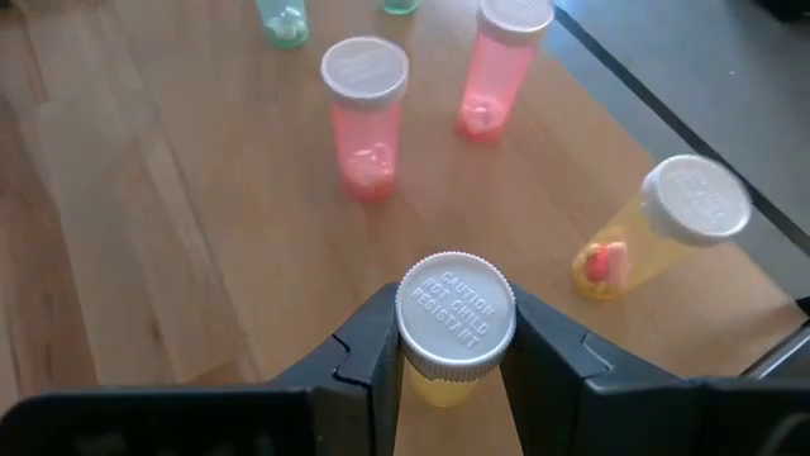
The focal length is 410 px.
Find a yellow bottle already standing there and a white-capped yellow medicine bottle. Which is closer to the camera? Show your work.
Yellow bottle already standing there: at (658, 234), depth ≈ 11.6 cm
White-capped yellow medicine bottle: at (454, 318), depth ≈ 8.8 cm
Comparison: 8.8 < 11.6
Answer: white-capped yellow medicine bottle
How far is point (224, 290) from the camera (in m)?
0.15
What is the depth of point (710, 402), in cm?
3.8
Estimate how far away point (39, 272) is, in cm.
29.4
